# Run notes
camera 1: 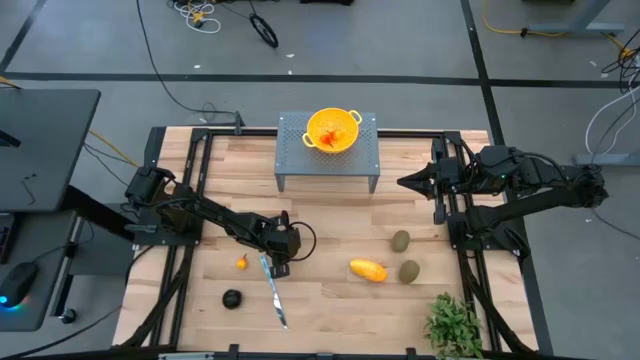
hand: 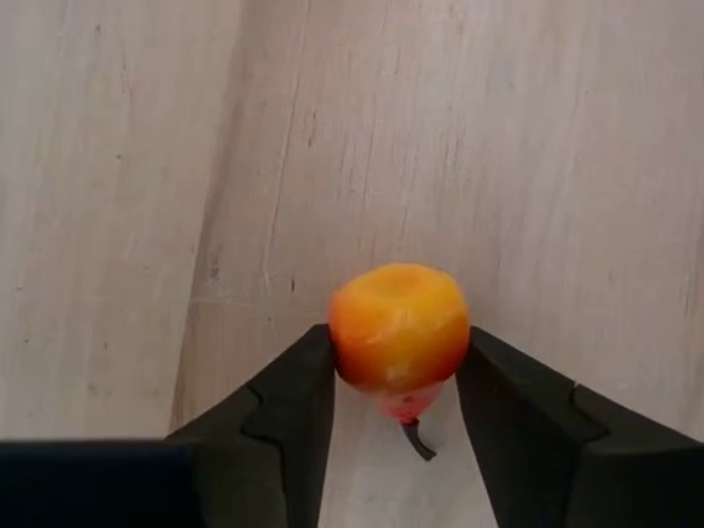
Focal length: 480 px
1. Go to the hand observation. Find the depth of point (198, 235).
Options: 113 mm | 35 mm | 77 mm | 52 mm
113 mm
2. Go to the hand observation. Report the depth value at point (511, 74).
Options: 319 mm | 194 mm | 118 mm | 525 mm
118 mm
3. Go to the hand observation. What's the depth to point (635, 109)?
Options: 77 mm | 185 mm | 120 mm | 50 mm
120 mm
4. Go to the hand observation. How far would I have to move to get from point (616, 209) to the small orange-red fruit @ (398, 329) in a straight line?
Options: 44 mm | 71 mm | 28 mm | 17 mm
71 mm
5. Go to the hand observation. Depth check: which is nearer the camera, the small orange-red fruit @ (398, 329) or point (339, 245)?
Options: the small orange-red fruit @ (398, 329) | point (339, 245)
the small orange-red fruit @ (398, 329)
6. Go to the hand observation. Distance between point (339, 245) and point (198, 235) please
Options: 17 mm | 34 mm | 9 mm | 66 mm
34 mm
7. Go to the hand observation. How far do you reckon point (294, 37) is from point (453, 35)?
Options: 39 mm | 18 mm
39 mm
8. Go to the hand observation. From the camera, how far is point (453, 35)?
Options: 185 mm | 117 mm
117 mm
